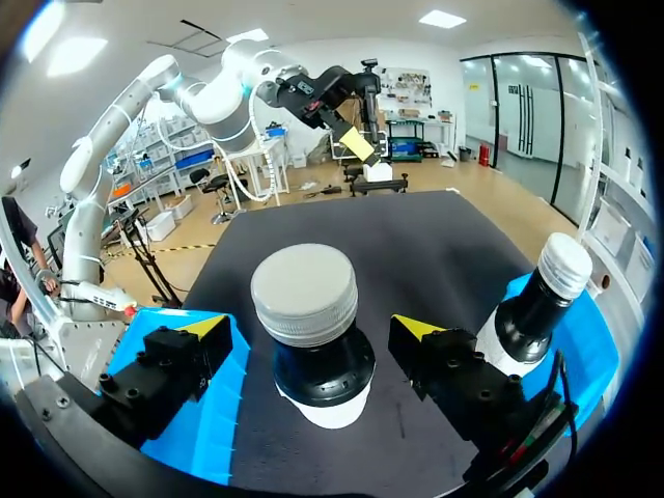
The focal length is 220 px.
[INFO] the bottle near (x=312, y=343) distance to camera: 7.4 cm
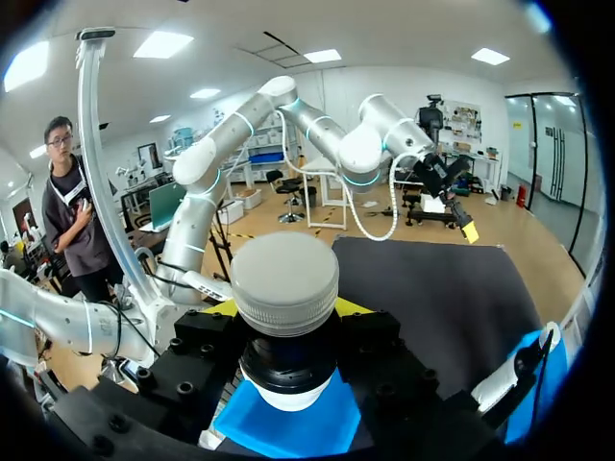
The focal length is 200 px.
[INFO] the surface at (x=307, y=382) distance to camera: 8.2 cm
